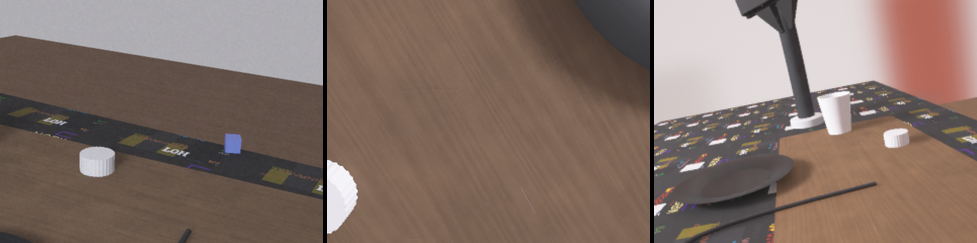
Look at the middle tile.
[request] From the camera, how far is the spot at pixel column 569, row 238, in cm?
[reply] 32.0 cm.
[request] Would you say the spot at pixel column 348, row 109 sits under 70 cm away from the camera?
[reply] Yes.
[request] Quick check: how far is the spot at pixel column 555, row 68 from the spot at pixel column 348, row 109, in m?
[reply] 0.121 m.
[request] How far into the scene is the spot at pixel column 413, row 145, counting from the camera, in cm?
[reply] 31.3 cm.
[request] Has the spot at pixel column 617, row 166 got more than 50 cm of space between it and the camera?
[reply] No.
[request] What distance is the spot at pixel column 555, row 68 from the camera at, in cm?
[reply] 29.2 cm.
